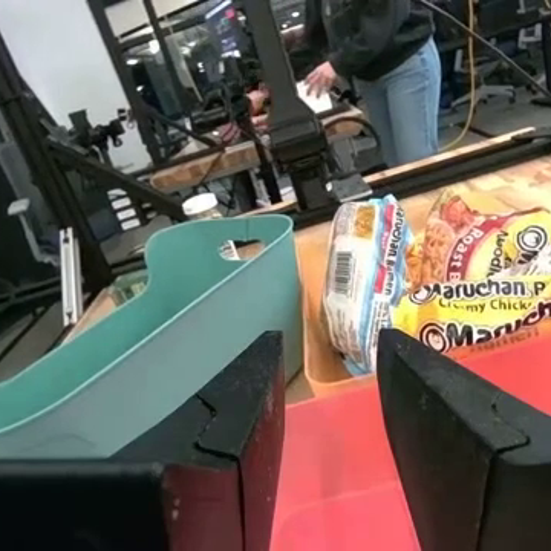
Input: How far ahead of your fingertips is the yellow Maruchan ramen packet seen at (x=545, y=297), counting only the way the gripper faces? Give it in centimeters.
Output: 14.6 centimeters
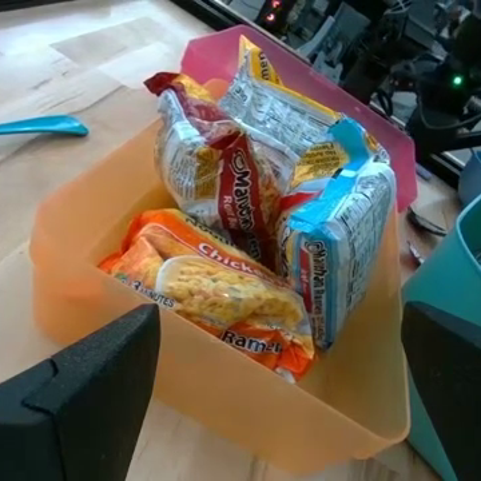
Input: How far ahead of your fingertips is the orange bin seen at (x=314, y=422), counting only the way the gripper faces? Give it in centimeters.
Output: 5.3 centimeters
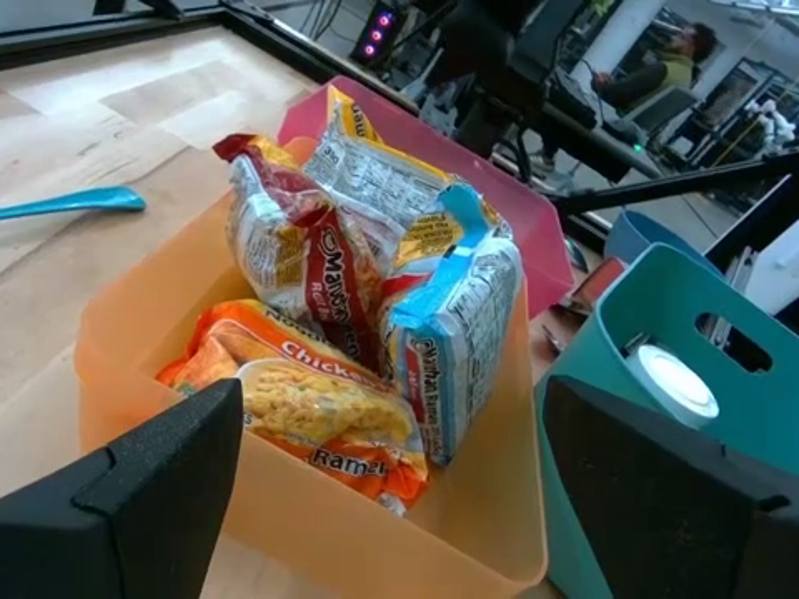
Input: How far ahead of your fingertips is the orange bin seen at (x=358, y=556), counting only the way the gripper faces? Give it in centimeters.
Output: 5.9 centimeters
